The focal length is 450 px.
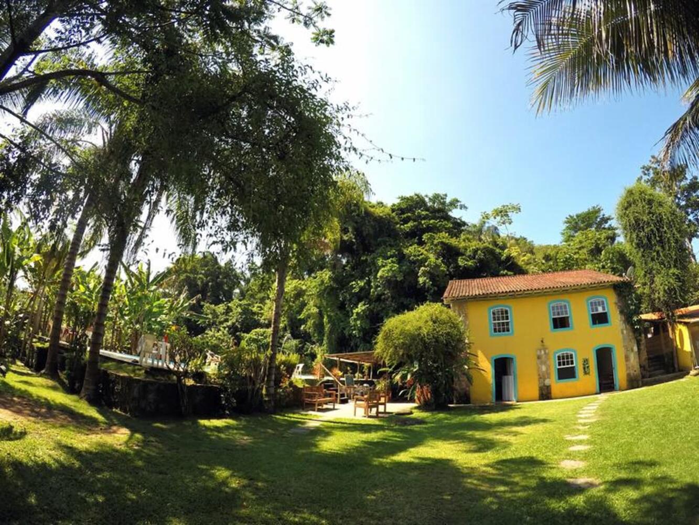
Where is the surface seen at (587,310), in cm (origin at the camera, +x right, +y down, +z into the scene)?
(1053, 213, 2012)

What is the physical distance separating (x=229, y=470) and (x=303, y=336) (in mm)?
30208

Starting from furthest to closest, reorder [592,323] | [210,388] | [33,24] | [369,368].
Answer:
[369,368] → [592,323] → [210,388] → [33,24]

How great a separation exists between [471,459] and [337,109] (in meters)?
6.72

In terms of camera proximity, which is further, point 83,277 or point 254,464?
point 83,277

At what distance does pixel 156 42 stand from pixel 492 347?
703 inches

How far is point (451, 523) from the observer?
5133 millimetres

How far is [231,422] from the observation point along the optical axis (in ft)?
38.4

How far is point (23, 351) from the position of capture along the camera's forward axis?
1396 centimetres

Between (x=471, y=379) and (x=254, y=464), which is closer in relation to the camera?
(x=254, y=464)

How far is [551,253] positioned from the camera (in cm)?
3488

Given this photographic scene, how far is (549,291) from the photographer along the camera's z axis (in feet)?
65.9

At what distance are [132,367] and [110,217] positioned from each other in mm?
6944

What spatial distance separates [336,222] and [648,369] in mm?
18287

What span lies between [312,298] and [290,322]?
250 inches

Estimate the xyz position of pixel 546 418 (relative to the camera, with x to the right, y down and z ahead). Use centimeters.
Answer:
(551, 436, 1269)

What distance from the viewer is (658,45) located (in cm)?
601

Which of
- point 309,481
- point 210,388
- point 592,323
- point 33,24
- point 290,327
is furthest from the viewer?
point 290,327

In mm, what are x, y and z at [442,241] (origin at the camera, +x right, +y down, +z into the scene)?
(5916, -1313, 28766)

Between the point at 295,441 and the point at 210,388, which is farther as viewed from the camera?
the point at 210,388

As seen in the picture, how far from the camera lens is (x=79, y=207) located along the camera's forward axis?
23.4 ft

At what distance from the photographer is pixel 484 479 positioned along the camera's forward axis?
271 inches

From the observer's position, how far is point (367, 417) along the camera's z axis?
1538cm
